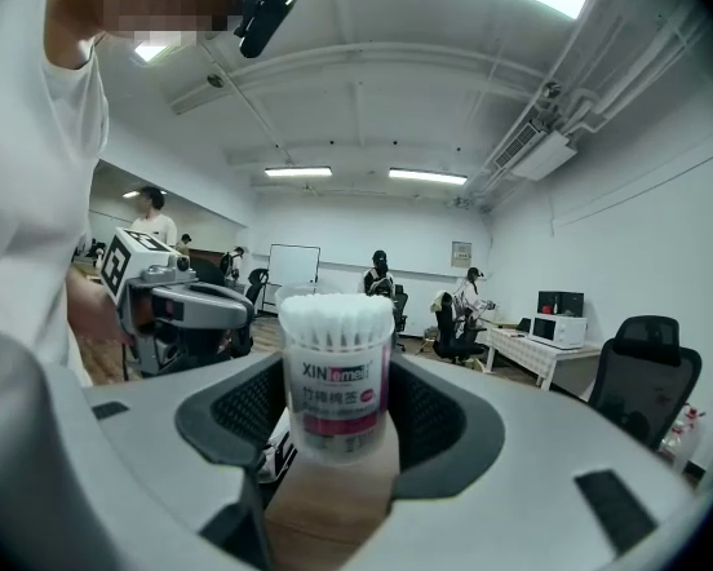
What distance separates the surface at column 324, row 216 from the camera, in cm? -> About 433.8 cm.
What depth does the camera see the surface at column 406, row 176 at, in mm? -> 2715 mm or so.
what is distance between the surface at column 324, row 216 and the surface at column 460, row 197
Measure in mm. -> It comes to 3046 mm.
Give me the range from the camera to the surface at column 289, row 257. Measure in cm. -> Looks like 404.6 cm.
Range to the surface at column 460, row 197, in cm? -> I'd estimate 362.1 cm.
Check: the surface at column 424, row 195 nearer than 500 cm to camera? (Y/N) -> Y.
